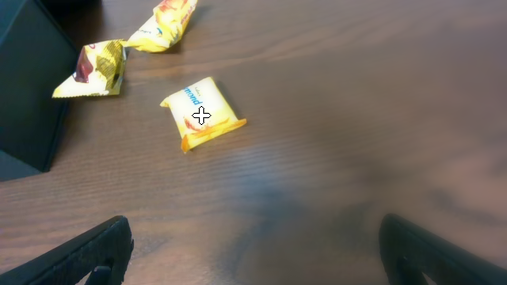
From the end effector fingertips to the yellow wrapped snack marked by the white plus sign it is 0.152 meters.
